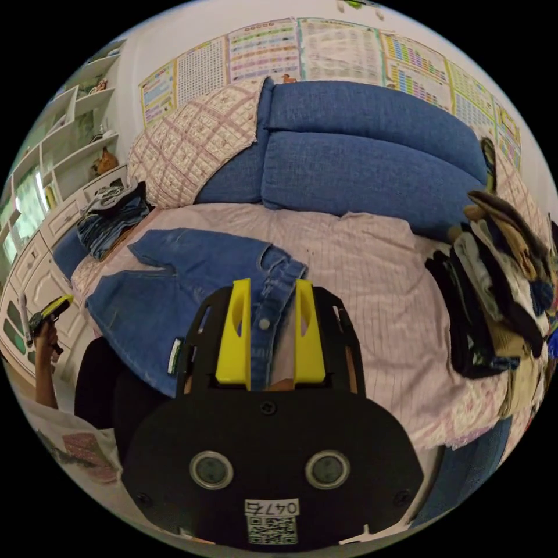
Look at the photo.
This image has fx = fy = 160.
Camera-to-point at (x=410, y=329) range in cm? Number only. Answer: 42.9
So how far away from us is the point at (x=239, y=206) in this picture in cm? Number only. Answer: 101.4
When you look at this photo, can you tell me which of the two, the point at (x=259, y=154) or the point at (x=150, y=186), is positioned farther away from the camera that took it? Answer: point at (x=150, y=186)
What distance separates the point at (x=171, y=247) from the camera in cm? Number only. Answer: 72.2
